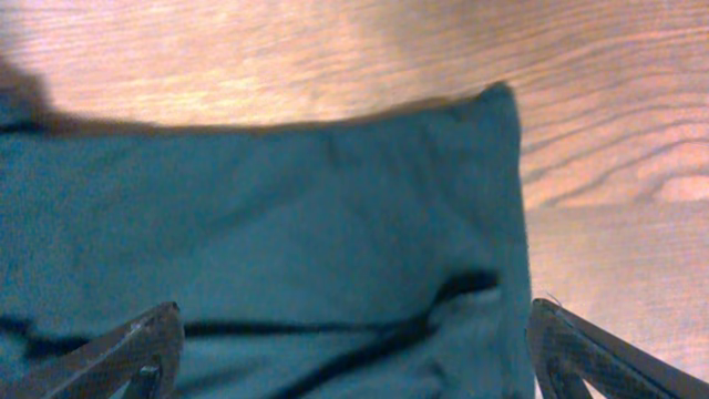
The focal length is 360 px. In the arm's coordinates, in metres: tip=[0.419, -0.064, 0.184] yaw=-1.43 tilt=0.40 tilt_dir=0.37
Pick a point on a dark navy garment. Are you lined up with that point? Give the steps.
Dark navy garment: pixel (328, 238)
Where the gripper would land: (376, 231)
Error right in the picture ≈ -0.038 m
Error up in the picture ≈ -0.007 m
Picture right, in the arm's axes = (cos(yaw), sin(yaw)) = (cos(-1.43), sin(-1.43)) = (0.140, -0.990)
Picture up, in the arm's axes = (-sin(yaw), cos(yaw)) = (0.990, 0.140)
Move = error right × picture right + error up × picture up = -0.038 × (0.140, -0.990) + (-0.007) × (0.990, 0.140) = (-0.012, 0.037) m
Target = tip + move = (0.419, -0.064) + (-0.012, 0.037) = (0.407, -0.027) m
Length of the move = √((-0.012)² + 0.037²) = 0.039 m
Lined up (within 0.02 m)? 0.039 ≥ 0.02, so no
